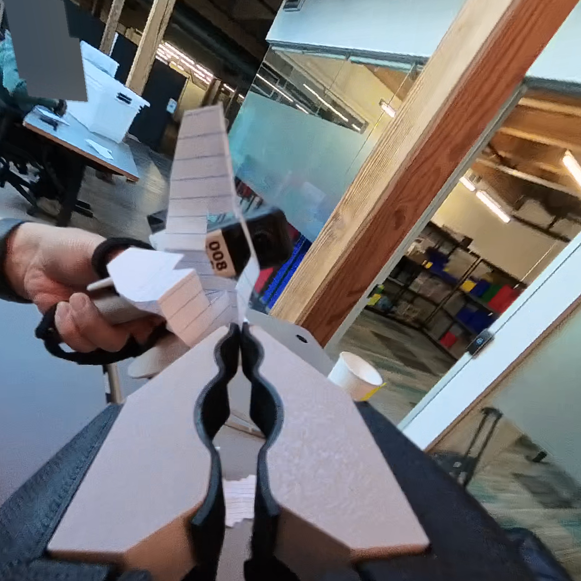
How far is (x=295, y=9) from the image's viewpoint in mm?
5230

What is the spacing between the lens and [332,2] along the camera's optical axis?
461.3 cm

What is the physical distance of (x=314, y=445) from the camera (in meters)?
0.08

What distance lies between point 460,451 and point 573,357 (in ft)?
2.62

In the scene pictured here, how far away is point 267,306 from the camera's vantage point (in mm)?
4254

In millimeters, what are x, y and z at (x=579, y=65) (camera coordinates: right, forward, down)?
(1405, 2421, -1069)

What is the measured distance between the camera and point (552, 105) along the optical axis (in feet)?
15.48

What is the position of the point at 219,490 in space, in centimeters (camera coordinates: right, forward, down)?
(-1.4, 7.0, 3.9)

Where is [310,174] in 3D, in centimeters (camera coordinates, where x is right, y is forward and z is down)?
(13.7, 404.3, -102.3)

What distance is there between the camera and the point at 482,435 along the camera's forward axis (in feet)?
7.53

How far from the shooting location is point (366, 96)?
3.80m

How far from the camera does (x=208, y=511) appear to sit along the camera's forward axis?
64 millimetres

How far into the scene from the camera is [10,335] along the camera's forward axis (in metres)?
0.45
